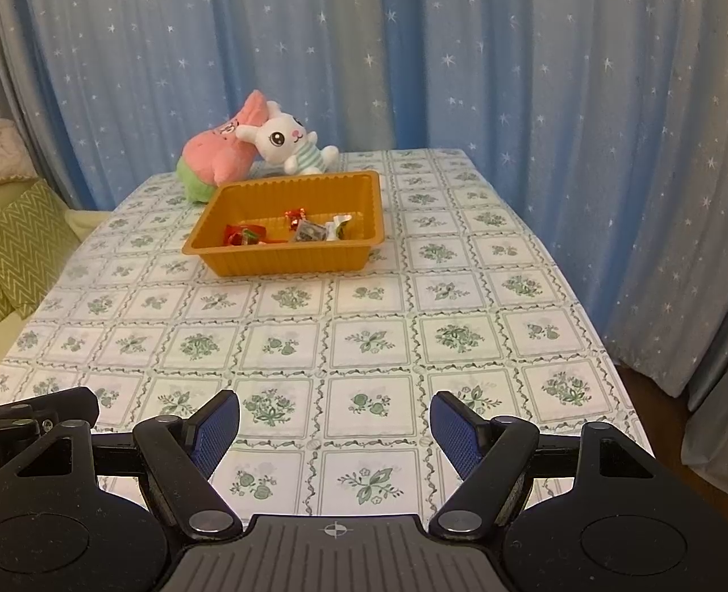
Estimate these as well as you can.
**How far off is pixel 512,100 from whoever took this picture? In centimeters, please. Roughly is fine. Use a full sentence.**
The distance between the lens and pixel 512,100 is 92 centimetres.

**How far off is the tray seen at 288,253 from whoever took this picture? In centimeters, please. Roughly is fine. Use a full sentence.**
The distance between the lens and the tray seen at 288,253 is 55 centimetres.

**How far off is pixel 546,95 from whoever took this picture? In centimeters, please. Roughly is fine. Use a full sentence.**
The distance between the lens and pixel 546,95 is 87 centimetres.

